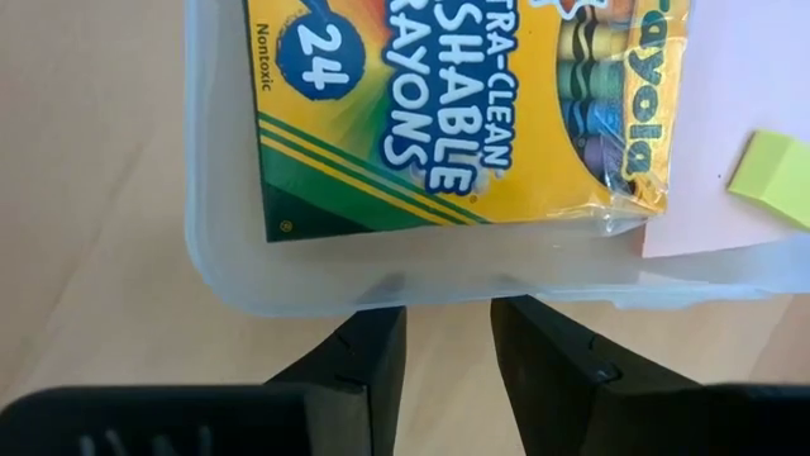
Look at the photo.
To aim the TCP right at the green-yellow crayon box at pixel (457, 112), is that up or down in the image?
Direction: up.
